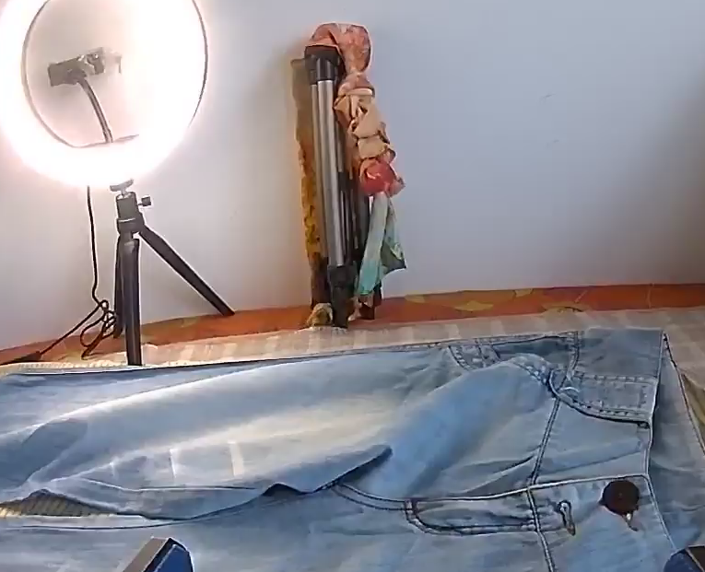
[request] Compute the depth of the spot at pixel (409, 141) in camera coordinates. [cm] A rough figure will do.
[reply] 63 centimeters.
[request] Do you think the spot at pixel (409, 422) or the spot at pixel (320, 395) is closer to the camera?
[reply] The spot at pixel (409, 422).
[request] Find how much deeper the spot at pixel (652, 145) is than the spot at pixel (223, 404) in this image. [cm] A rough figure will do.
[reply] 11 centimeters.
